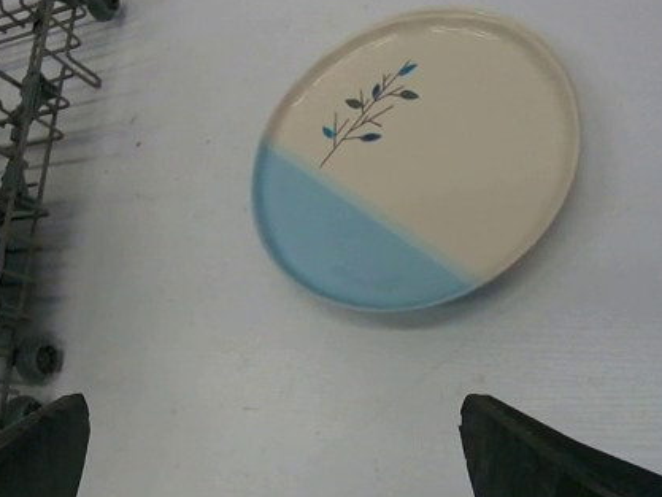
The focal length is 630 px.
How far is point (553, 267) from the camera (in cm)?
35.7
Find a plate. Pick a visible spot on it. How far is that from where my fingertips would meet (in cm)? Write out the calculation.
Where the fingertips would meet: pixel (270, 412), depth: about 14.9 cm
Plate: pixel (418, 159), depth: about 40.3 cm
Ahead = object depth - fingertip depth = 40.3 - 14.9 = 25.4 cm
Right of the fingertips: about 9.2 cm
Down from the fingertips: about -12.3 cm
Total distance = sqrt(ahead^2 + right^2 + down^2) = sqrt(25.4^2 + 9.2^2 + (-12.3)^2) = 29.7 cm
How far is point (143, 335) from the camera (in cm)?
47.3
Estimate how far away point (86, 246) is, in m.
0.522
